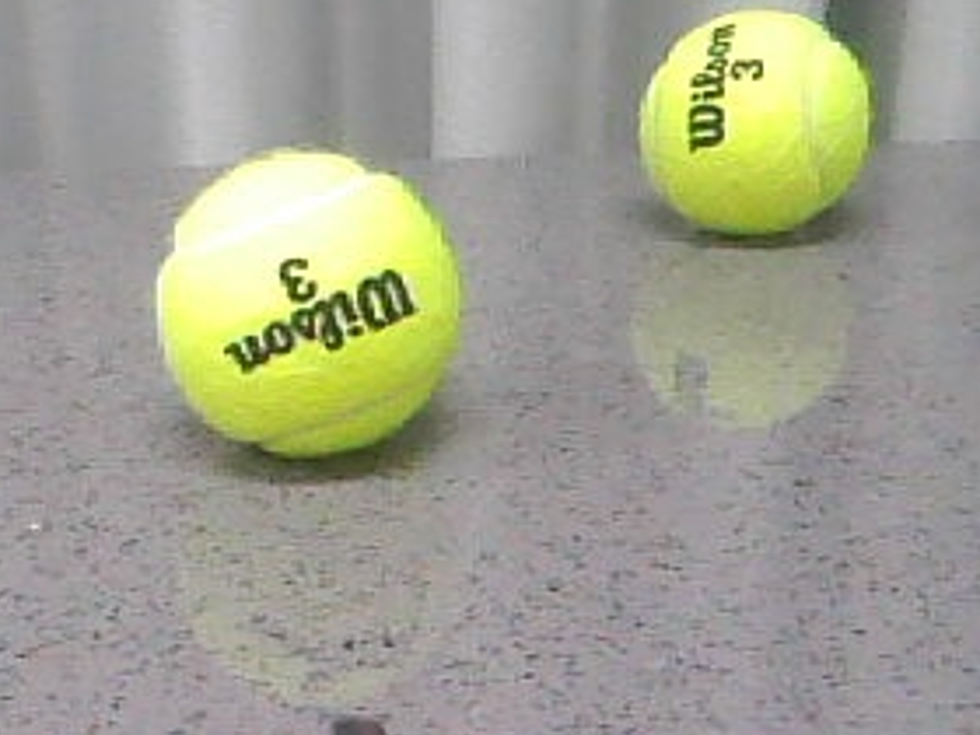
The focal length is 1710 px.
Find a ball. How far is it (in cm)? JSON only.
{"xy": [757, 103], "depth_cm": 50.2}
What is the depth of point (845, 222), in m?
0.554
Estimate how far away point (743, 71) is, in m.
0.505
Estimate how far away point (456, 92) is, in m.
0.650
